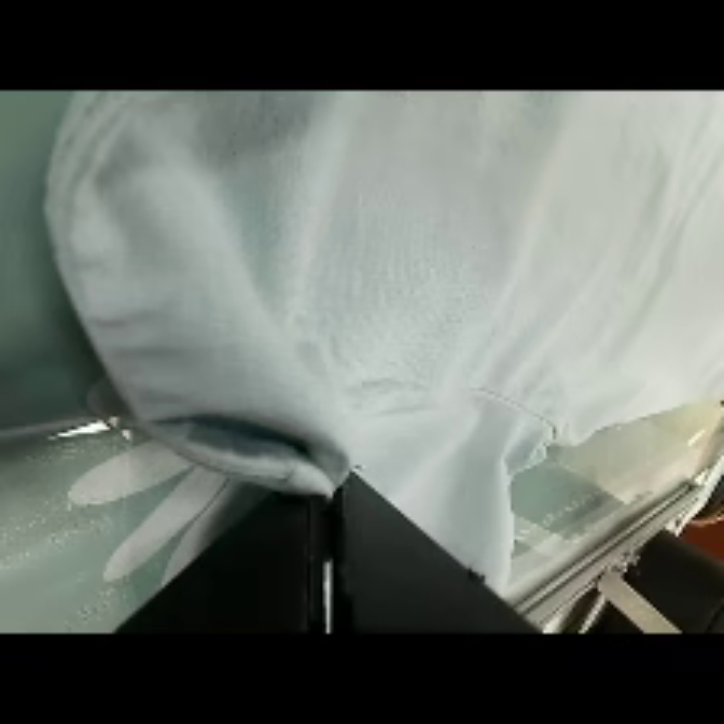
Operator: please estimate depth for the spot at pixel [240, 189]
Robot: ~0.149 metres
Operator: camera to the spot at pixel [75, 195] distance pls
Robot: ~0.122 metres
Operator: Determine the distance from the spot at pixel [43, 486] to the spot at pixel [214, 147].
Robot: ~0.072 metres
